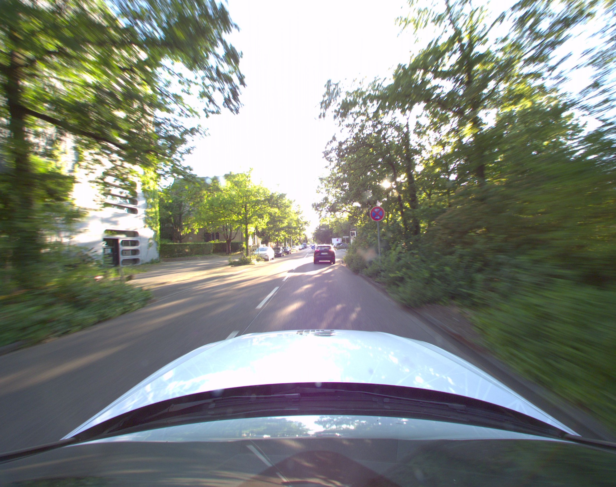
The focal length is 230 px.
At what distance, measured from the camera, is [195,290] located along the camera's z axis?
27.9 ft

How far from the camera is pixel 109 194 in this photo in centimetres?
955

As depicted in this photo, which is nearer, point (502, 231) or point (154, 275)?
point (502, 231)

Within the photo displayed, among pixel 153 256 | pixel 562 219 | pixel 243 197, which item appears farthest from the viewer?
pixel 153 256

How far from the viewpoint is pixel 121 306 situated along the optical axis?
5709 millimetres

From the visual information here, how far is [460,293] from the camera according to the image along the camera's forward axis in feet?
15.9

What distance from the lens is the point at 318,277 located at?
10706 mm

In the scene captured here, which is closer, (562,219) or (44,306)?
(562,219)

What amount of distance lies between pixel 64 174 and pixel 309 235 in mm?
53389

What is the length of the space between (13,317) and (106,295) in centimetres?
168

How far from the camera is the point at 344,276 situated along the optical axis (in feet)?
35.7

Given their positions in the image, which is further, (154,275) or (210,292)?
(154,275)

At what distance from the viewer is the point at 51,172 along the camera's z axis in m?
6.02

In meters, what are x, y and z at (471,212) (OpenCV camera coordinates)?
(4.02, -0.74, 5.82)

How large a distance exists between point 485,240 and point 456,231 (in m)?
0.87

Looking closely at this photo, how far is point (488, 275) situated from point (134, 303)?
832 cm

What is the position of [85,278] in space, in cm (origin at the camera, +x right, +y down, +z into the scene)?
(-562, 89, 571)

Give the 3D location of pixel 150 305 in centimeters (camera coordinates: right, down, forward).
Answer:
(-449, 173, 639)

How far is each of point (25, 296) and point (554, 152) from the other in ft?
34.5

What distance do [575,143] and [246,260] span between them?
20.4m

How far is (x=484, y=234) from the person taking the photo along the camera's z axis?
451 centimetres

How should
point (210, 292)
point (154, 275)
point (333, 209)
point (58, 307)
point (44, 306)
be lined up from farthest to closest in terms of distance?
point (333, 209) > point (154, 275) > point (210, 292) > point (58, 307) > point (44, 306)

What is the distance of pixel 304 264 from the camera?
18240mm
